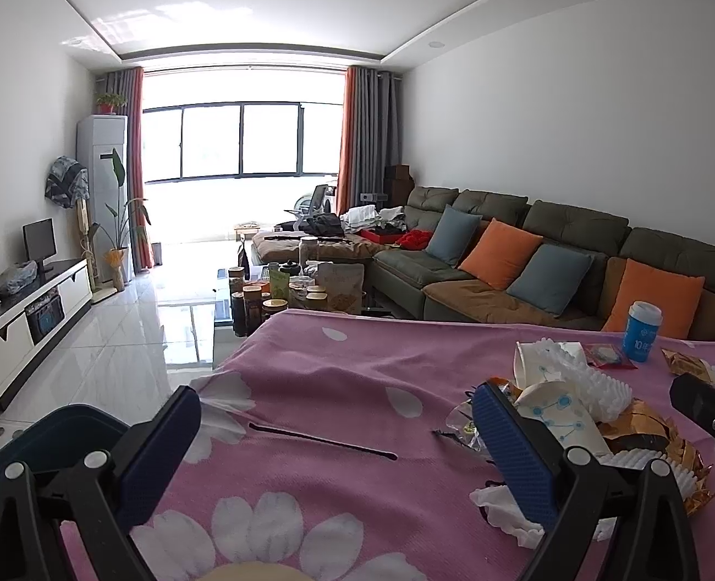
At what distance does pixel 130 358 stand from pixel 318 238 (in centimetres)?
171.2

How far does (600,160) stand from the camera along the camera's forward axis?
1.44m

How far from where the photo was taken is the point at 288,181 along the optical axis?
15.178ft

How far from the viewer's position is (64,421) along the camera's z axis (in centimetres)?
25.0

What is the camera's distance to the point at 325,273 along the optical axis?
46.78 inches

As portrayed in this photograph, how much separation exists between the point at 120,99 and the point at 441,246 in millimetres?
3262

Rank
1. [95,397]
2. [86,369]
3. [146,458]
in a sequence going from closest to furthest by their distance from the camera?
1. [146,458]
2. [95,397]
3. [86,369]

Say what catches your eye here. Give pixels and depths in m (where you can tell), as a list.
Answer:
- dark blue bin (57, 443)
- pink flowered cloth (332, 377): 0.300 m
- crumpled white tissue (502, 509): 0.167 m
- crushed paper cup (560, 410): 0.222 m
- thin dark stick (324, 438): 0.236 m

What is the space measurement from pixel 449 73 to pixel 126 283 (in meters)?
3.69

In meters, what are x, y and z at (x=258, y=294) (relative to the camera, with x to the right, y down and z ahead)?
(-0.333, 0.012, 1.108)

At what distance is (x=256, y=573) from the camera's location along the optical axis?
12.4 centimetres

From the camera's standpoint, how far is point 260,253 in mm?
2297

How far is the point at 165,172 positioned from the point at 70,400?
12.431ft

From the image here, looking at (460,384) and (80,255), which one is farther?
(80,255)

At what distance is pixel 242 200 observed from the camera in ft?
14.58

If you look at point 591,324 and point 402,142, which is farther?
point 402,142

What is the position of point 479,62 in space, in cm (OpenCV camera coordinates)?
(106.3, -191.0, 225.5)

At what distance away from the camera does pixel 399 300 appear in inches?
83.56
